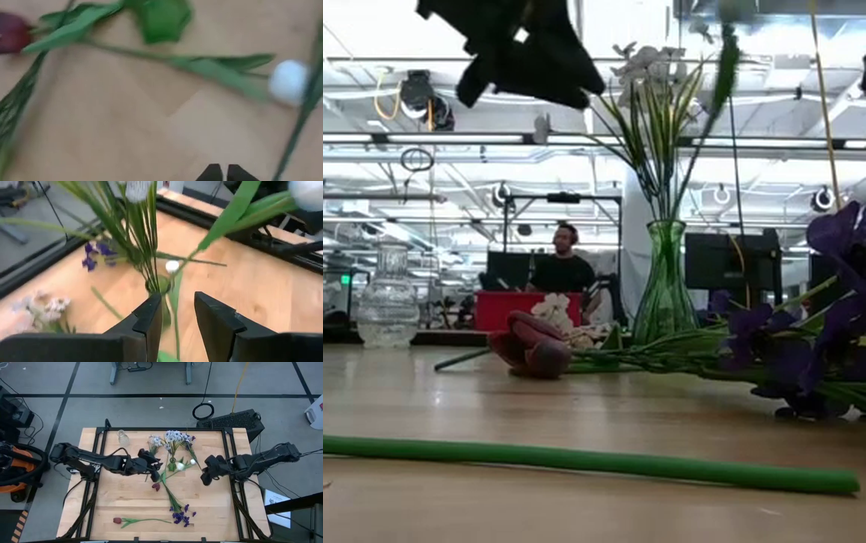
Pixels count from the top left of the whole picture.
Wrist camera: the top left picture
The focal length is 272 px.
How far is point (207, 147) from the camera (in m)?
0.240
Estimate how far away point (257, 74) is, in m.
0.248
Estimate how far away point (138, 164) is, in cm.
24.5
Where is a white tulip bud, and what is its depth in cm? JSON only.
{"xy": [290, 81], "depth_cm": 21.7}
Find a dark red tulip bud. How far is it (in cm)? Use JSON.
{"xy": [4, 30], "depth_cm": 28.5}
